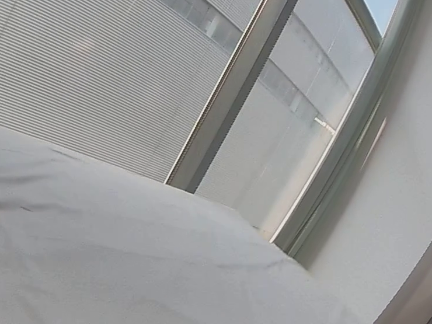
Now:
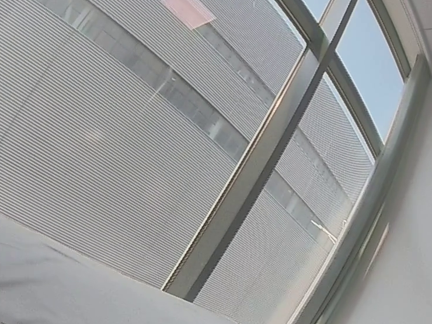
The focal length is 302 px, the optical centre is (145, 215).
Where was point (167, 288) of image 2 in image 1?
[170, 181]
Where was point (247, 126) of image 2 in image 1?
[243, 18]
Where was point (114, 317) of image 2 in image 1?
[120, 202]
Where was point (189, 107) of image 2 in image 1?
[177, 2]
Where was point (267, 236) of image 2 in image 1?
[263, 128]
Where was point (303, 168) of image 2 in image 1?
[304, 62]
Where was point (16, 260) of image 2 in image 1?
[26, 161]
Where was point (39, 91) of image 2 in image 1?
[24, 4]
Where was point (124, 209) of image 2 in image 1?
[121, 109]
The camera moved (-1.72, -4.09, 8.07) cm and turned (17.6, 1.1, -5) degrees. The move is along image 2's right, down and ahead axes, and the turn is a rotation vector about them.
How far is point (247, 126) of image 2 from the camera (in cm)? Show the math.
In image 1: (243, 18)
Lens distortion: too large to triangulate
Depth by eye ≈ 148.2 cm
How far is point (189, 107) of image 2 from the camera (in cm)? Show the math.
In image 1: (177, 2)
Lens distortion: too large to triangulate
Depth by eye ≈ 131.4 cm
